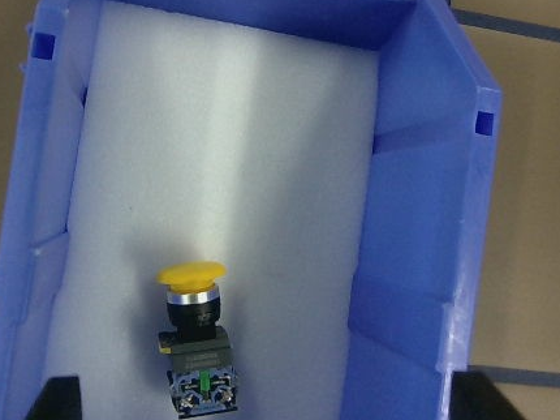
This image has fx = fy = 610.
Distance of the yellow cap from the gripper fingertips, in inches? Number only.
6.5
